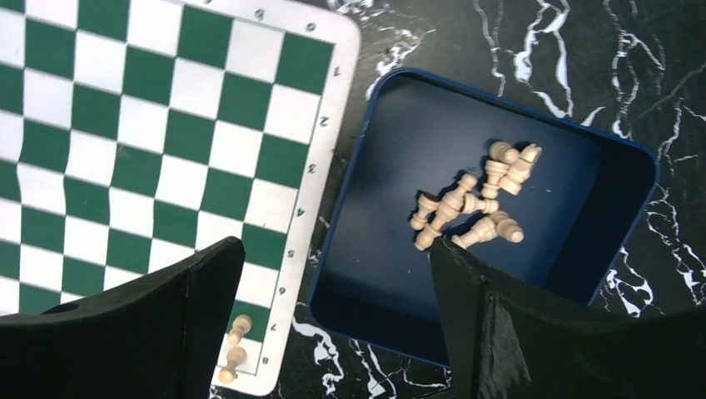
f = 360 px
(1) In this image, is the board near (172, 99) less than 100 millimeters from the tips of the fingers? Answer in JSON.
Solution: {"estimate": false}
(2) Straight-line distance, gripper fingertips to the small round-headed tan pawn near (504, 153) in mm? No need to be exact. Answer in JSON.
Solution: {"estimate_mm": 160}
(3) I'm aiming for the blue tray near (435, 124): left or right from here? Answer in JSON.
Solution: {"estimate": "right"}
